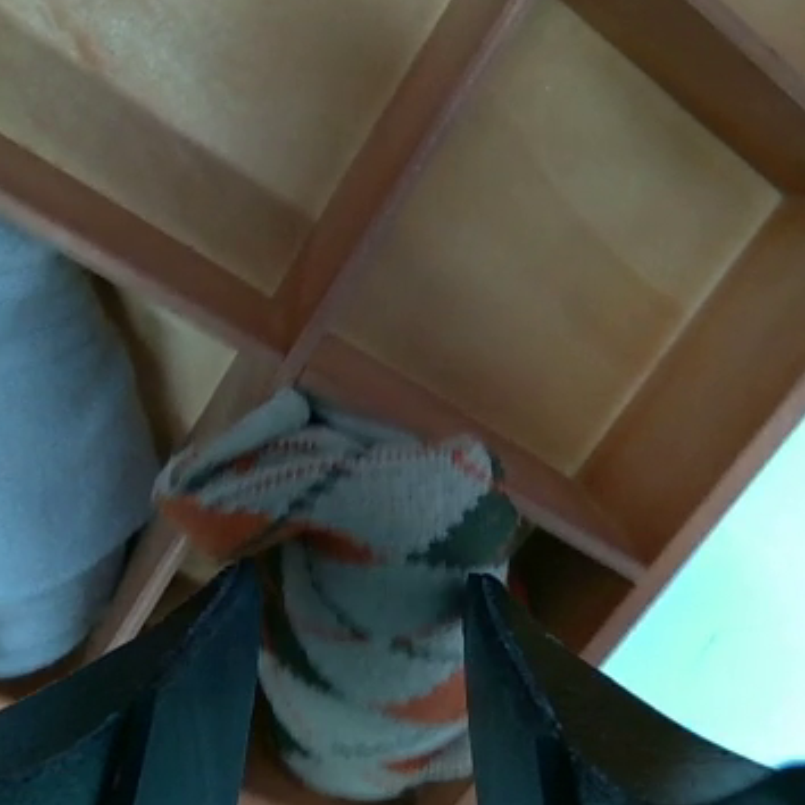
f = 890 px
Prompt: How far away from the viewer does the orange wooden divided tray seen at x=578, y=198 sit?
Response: 7.5 in

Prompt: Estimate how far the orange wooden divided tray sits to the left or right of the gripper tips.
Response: right by 1.7 in

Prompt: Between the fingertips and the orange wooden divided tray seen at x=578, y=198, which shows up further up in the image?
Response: the orange wooden divided tray seen at x=578, y=198

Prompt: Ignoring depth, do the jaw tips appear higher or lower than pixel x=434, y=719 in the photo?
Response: higher

